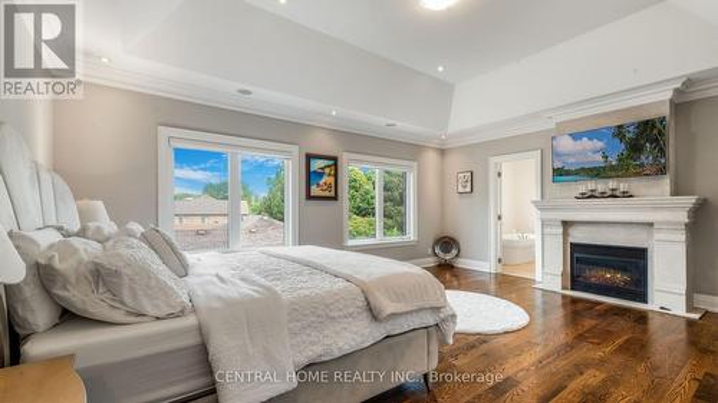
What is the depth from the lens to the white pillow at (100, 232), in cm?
172.3
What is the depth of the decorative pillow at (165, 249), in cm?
194.1
